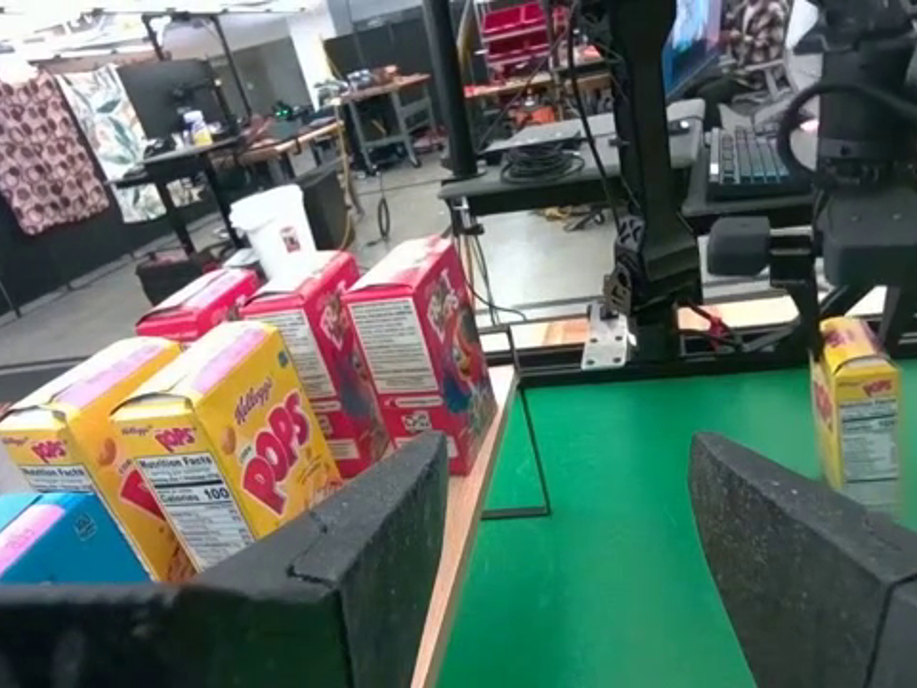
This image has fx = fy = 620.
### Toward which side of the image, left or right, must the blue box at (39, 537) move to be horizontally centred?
right

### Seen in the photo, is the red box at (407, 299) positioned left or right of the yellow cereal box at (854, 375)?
left

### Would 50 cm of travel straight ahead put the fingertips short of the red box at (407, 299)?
no

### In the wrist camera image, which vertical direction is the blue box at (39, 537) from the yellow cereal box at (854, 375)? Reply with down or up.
down

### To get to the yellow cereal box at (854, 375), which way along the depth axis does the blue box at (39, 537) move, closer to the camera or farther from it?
farther

